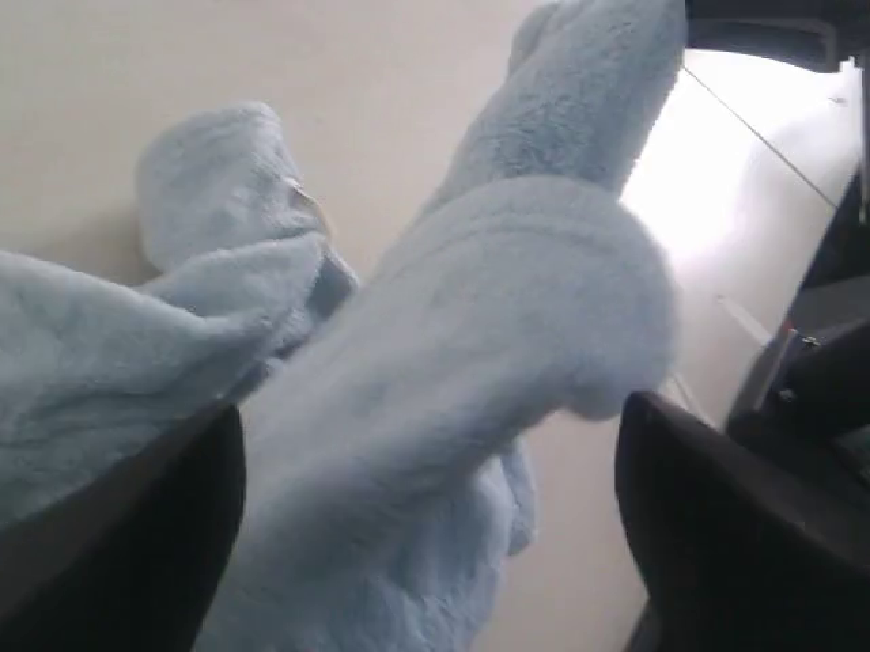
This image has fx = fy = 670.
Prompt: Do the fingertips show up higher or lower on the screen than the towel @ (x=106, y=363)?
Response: lower

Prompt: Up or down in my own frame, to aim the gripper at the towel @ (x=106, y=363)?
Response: down

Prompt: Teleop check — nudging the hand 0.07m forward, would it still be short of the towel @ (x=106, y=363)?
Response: yes

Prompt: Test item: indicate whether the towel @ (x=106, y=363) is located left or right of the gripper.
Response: left

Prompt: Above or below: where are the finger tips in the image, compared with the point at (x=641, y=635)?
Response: above

